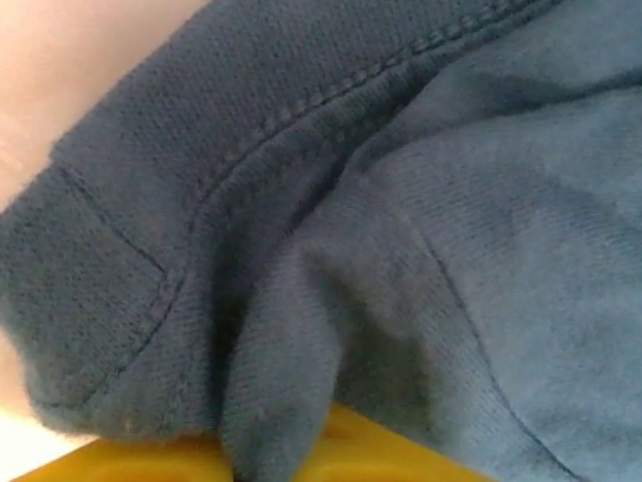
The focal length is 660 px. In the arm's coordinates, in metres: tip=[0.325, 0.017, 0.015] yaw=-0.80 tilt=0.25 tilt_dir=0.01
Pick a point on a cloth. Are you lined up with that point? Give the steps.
Cloth: at (278, 340)
Spot straight below the gripper: (249, 413)
Error right in the picture ≈ 0.002 m
Error up in the picture ≈ 0.018 m
Picture right, in the arm's axes = (cos(yaw), sin(yaw)) = (cos(-0.80), sin(-0.80)) = (0.697, -0.717)
Picture up, in the arm's axes = (-sin(yaw), cos(yaw)) = (0.717, 0.697)
Move = error right × picture right + error up × picture up = 0.002 × (0.697, -0.717) + 0.018 × (0.717, 0.697) = (0.014, 0.011) m
Goal = tip + move = (0.325, 0.017) + (0.014, 0.011) = (0.339, 0.028) m
Length of the move = √(0.014² + 0.011²) = 0.018 m
Lined up (within 0.02 m)? 0.018 < 0.02, so yes
